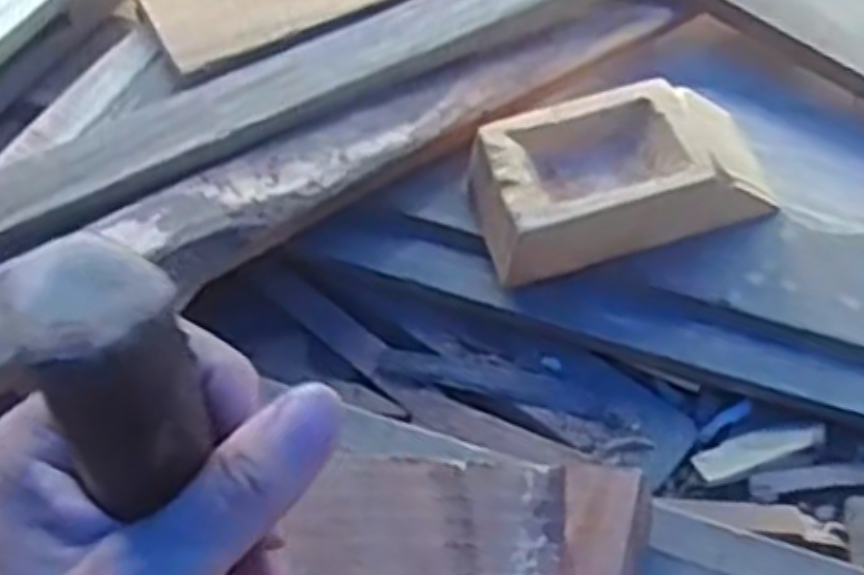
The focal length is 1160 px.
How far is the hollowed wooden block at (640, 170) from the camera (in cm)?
57.1
